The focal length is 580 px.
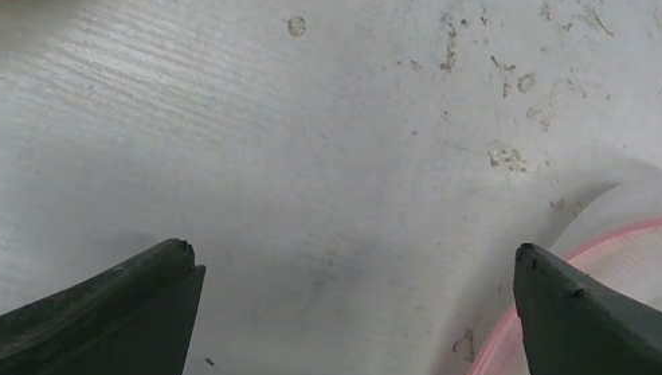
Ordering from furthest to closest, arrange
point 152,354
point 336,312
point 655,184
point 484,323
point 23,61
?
point 655,184
point 484,323
point 336,312
point 23,61
point 152,354

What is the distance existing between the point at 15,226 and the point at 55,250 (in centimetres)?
1.3

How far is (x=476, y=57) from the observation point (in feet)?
0.740

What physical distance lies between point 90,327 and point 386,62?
14.7 centimetres

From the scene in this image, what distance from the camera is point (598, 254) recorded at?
0.651 feet

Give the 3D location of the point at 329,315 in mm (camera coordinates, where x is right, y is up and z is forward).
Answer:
(0, -47, 213)

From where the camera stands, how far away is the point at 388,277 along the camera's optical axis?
0.220m

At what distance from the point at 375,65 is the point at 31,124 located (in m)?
0.112

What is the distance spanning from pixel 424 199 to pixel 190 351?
0.329 ft

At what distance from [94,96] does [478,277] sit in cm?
15.7

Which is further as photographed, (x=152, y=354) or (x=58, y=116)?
(x=58, y=116)

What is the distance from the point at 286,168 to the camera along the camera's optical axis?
0.664 feet

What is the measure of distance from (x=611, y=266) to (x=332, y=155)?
4.22 inches

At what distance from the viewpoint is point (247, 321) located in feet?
0.664

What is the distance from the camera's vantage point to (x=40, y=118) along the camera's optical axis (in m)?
0.175

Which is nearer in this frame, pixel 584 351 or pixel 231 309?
pixel 584 351

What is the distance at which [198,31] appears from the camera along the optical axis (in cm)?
18.8

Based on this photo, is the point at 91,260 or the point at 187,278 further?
the point at 91,260

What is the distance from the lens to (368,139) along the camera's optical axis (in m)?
0.212

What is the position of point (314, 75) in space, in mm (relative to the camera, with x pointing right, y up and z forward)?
(-5, 39, 203)

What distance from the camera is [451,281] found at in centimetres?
23.1

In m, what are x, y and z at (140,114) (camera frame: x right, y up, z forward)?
(-0.059, 0.022, 0.184)

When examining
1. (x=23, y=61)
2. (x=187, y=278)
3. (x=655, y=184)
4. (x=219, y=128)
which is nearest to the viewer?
(x=187, y=278)
